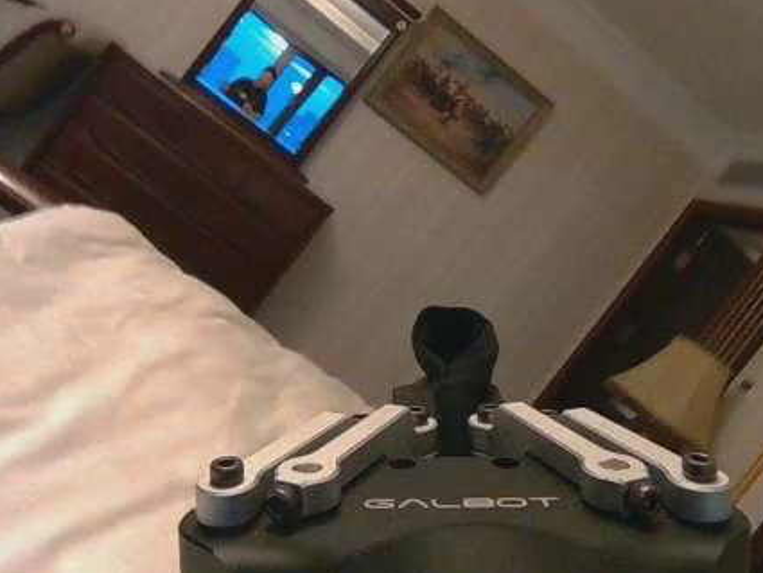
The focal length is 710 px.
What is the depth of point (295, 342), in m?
3.599
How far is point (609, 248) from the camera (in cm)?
384.0
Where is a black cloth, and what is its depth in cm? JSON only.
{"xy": [245, 94], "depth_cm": 338.7}
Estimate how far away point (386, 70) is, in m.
3.502
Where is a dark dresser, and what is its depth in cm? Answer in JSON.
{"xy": [140, 148], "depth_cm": 292.7}
